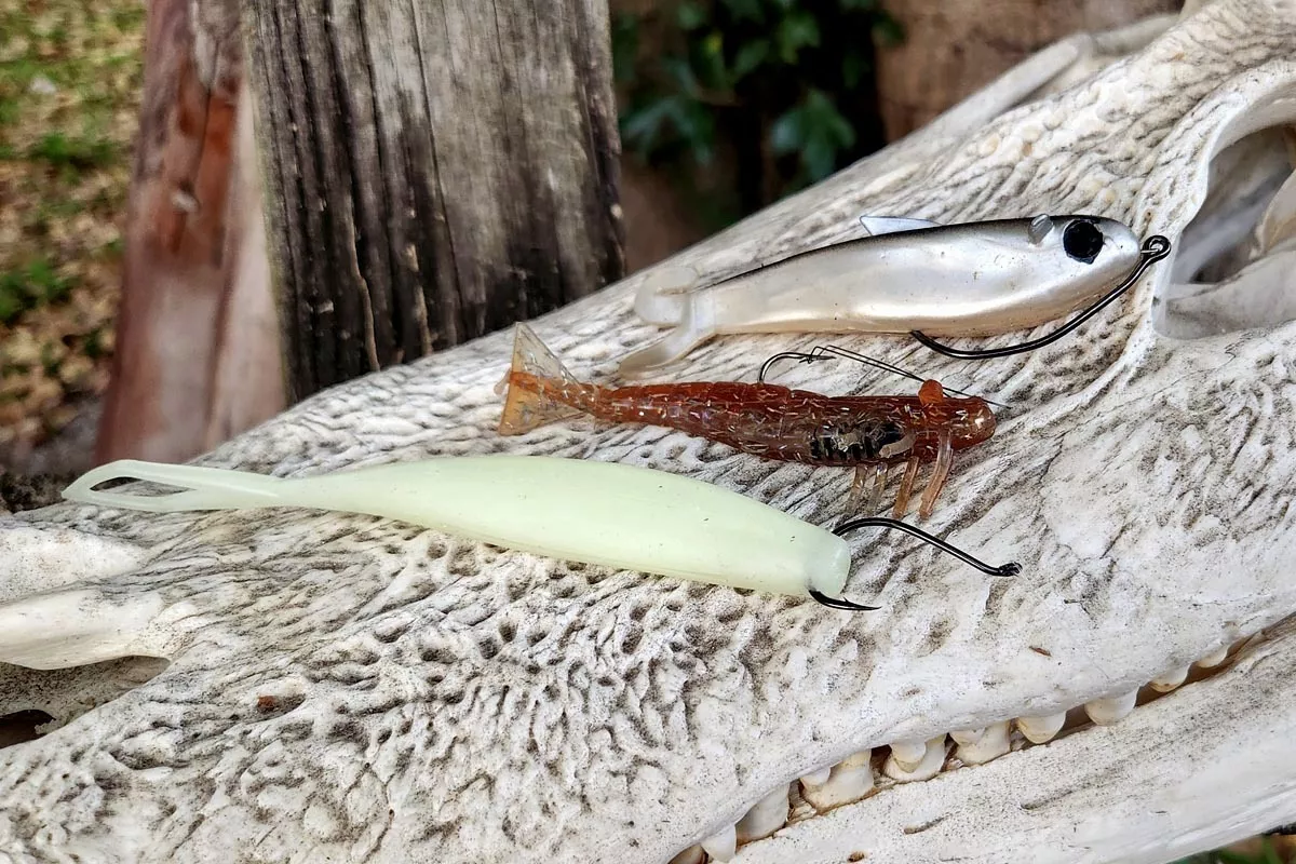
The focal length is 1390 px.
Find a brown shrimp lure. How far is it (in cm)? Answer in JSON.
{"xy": [765, 421], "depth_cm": 23.3}
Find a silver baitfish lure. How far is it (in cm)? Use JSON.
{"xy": [896, 285], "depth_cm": 24.2}
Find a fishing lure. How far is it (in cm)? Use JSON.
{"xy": [550, 513], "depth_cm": 21.5}
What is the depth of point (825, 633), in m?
0.20
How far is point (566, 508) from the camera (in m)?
0.21
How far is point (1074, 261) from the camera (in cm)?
22.9
